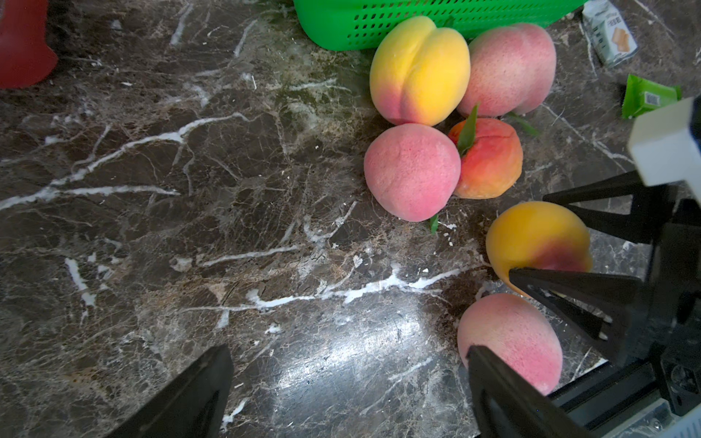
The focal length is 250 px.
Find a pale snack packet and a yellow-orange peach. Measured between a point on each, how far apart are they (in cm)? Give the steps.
Pale snack packet: pixel (609, 35), depth ≈ 30.9 cm
Yellow-orange peach: pixel (420, 70), depth ≈ 18.7 cm
Gap across the image ≈ 29.7 cm
Depth gap = 30.9 - 18.7 = 12.2 cm
Distance = √(gap across the image² + depth gap²) = √(29.7² + 12.2²) = 32.1 cm
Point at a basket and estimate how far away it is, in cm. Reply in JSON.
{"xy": [344, 25], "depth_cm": 20.5}
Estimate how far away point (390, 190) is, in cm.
19.5
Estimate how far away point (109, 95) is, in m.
0.206
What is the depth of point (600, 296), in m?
0.151
